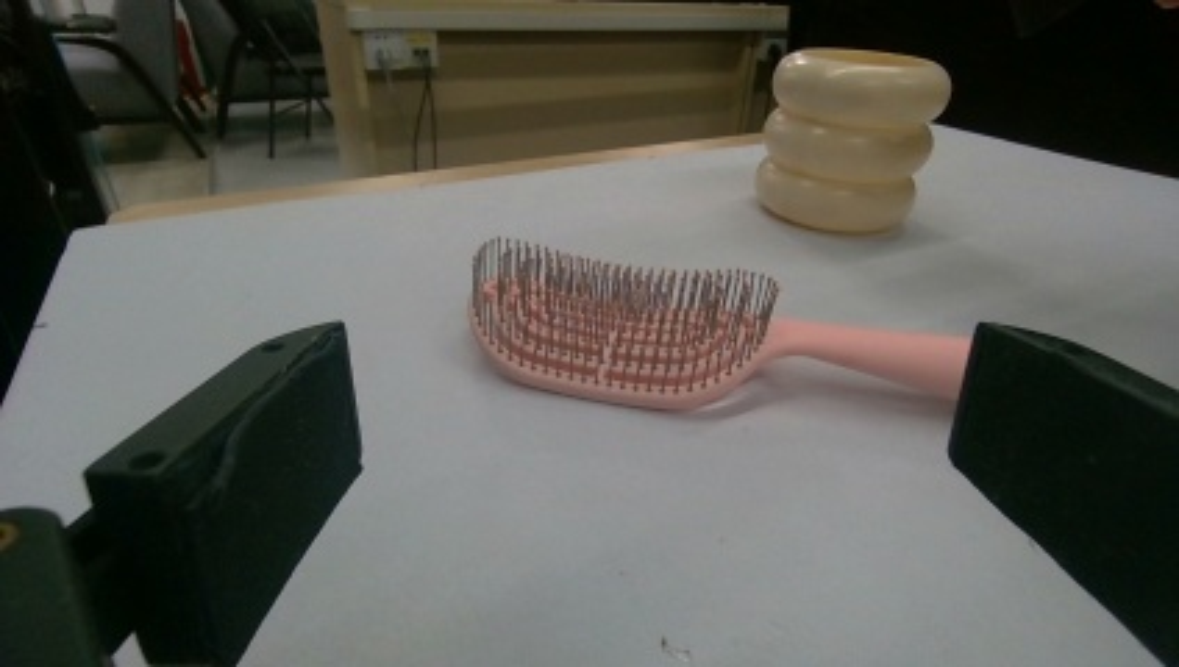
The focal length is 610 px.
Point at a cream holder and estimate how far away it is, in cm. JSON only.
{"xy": [860, 98], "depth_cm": 33.9}
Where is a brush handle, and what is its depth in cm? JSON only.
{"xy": [916, 359], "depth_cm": 22.1}
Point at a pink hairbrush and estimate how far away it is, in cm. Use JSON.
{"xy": [621, 334], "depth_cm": 24.5}
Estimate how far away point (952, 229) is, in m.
0.405
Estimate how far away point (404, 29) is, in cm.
141.6
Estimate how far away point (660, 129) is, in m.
1.879
